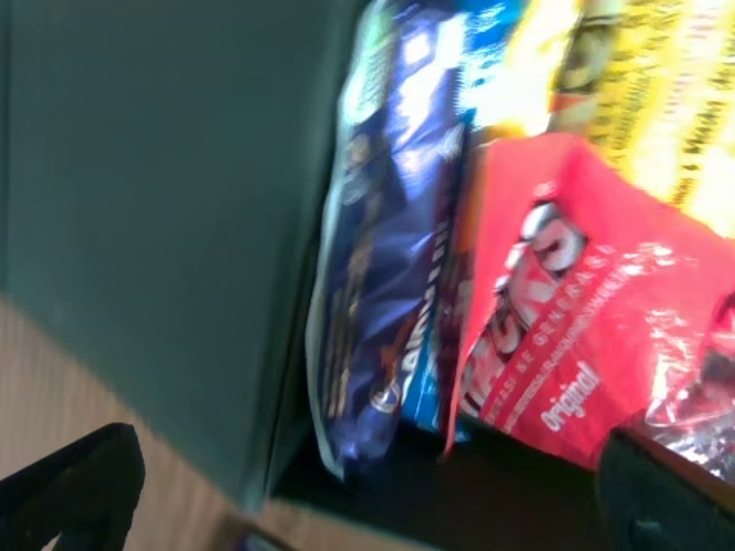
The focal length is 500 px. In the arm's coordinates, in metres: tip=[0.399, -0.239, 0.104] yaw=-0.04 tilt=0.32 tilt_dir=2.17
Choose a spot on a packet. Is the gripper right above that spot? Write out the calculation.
Packet: pixel (400, 129)
Spot straight below the gripper: (395, 360)
Error right in the image ≈ 0.001 m
Error up in the image ≈ 0.063 m
Image right, in the arm's axes = (cos(yaw), sin(yaw)) = (cos(-0.04), sin(-0.04)) = (0.999, -0.040)
Image up, in the arm's axes = (-sin(yaw), cos(yaw)) = (0.040, 0.999)
Move = error right · image right + error up · image up = 0.001 · (0.999, -0.040) + 0.063 · (0.040, 0.999) = (0.004, 0.063) m
Target = tip + move = (0.399, -0.239) + (0.004, 0.063) = (0.403, -0.176) m
Length of the move = √(0.004² + 0.063²) = 0.063 m
Lined up (within 0.02 m)? 0.063 ≥ 0.02, so no
